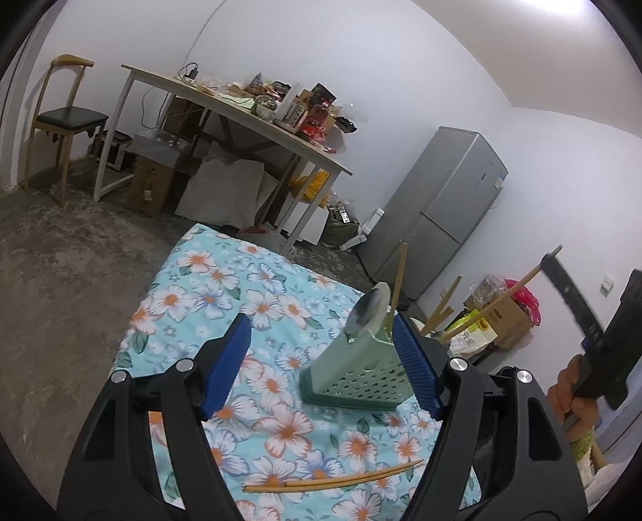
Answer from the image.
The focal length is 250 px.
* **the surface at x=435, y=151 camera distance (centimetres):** 200
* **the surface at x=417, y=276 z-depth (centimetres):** 219
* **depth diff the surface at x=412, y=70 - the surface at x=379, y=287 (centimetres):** 151
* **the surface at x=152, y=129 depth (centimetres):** 103
